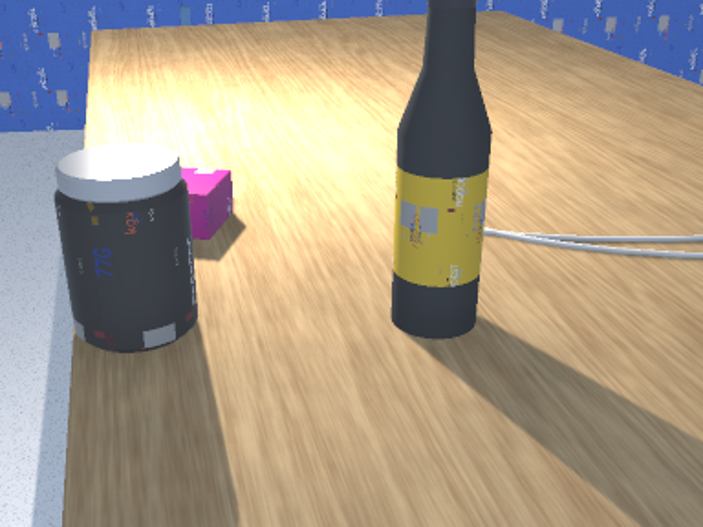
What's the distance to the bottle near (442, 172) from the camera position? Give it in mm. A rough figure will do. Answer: Approx. 536 millimetres.
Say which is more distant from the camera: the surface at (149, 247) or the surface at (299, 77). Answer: The surface at (299, 77).
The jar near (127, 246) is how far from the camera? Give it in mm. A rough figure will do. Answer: Approx. 526 millimetres.
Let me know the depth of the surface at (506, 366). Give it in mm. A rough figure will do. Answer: Approx. 555 millimetres.
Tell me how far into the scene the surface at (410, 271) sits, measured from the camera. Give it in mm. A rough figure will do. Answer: Approx. 572 millimetres.
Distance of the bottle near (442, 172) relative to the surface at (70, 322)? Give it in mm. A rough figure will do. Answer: Approx. 1754 millimetres.
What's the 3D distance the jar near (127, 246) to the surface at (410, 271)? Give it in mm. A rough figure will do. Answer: Approx. 185 millimetres.
